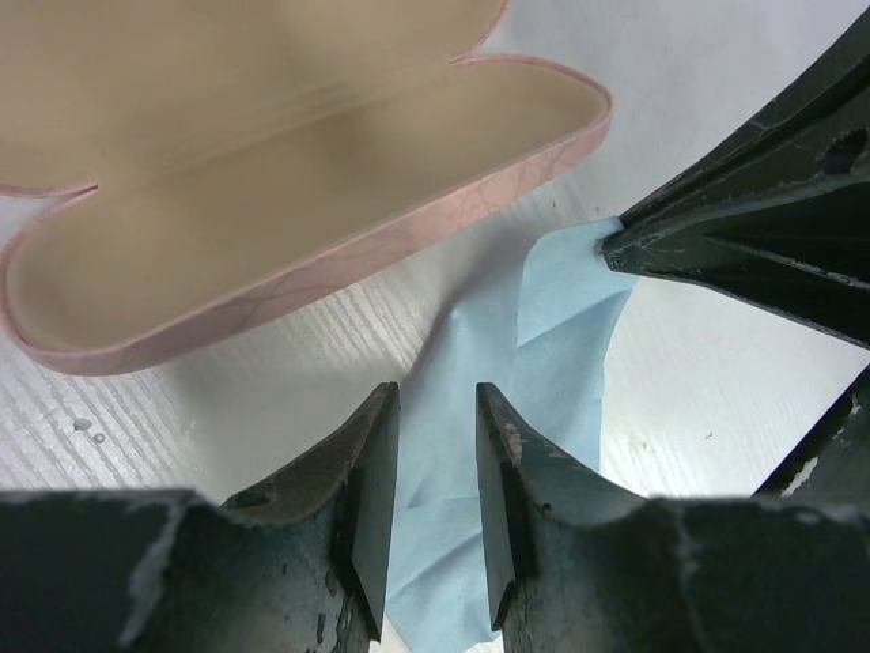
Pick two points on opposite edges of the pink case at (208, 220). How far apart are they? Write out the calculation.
Actual size ≈ 13.2 cm
Opposite edges: (8, 244), (547, 180)
Apparent size = √((547 - 8)² + (244 - 180)²) = 543 px
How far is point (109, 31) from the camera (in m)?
0.13
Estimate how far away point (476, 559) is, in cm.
18.8
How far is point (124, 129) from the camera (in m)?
0.14
